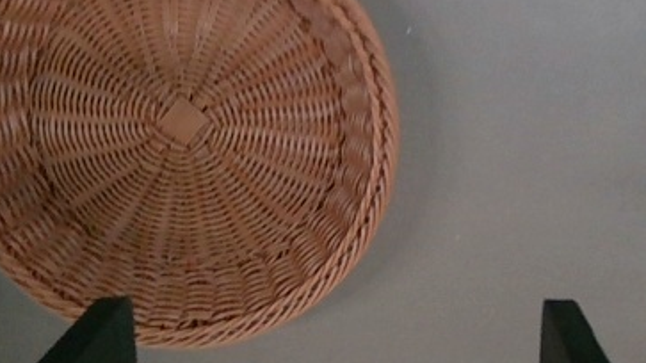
<question>The reddish-brown wicker basket at (x=169, y=104) right of the gripper? (Y/N)</question>
<answer>N</answer>
<question>How much more must the gripper move forward for its fingers to be level with the reddish-brown wicker basket at (x=169, y=104), in cm?</question>
<answer>~31.9cm</answer>
